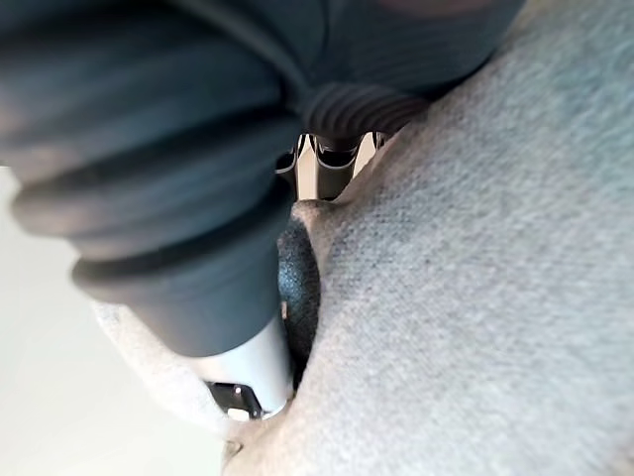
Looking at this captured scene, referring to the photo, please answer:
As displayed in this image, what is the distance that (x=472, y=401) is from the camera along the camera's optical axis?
0.206 ft

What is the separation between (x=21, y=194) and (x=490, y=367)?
0.090 m

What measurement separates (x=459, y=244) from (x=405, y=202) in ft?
0.055

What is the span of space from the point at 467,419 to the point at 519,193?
5.0 cm

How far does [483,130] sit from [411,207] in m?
0.023

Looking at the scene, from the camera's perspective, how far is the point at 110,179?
0.141ft

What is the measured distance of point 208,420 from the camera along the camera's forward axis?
0.102m

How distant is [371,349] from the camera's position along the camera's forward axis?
0.250 ft

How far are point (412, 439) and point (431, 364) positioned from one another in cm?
1.7

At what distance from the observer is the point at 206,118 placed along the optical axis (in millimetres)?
46

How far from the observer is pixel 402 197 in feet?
0.257

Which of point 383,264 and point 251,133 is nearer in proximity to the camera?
point 251,133

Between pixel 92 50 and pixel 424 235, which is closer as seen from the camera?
pixel 92 50

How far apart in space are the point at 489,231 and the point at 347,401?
0.054m

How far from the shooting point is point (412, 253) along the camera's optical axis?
0.246 ft

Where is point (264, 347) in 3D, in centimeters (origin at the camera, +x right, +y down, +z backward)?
(-1.2, 2.6, -8.0)

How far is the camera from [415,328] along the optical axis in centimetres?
7.2

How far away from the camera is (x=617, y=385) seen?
0.052 m

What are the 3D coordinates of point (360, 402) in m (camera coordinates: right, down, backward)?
(0.013, 0.038, -0.076)

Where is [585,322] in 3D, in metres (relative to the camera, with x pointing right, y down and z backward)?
(0.052, 0.013, -0.056)
